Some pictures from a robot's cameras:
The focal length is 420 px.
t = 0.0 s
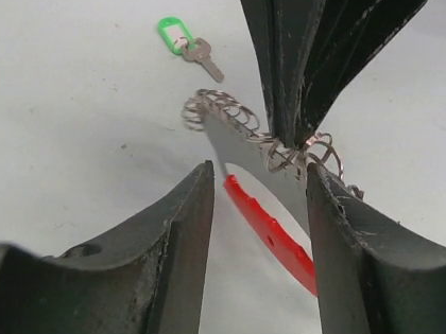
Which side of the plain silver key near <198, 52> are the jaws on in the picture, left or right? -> Right.
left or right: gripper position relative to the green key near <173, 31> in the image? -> Right.
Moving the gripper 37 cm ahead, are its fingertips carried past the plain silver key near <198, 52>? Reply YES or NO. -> YES.
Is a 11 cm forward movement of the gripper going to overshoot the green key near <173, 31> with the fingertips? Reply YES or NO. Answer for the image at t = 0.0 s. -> NO.
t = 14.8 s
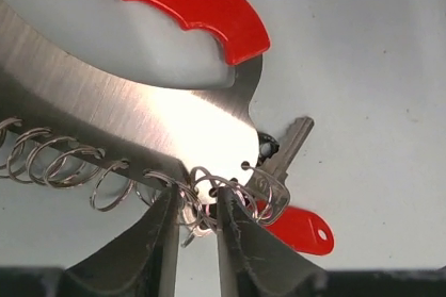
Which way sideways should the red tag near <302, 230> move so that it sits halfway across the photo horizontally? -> Left.
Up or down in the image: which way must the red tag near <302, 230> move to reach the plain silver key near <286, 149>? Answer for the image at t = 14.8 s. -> Up.
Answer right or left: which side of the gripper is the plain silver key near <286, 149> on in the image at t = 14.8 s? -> Right.
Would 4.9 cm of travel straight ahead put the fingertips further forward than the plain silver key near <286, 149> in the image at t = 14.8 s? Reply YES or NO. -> YES.
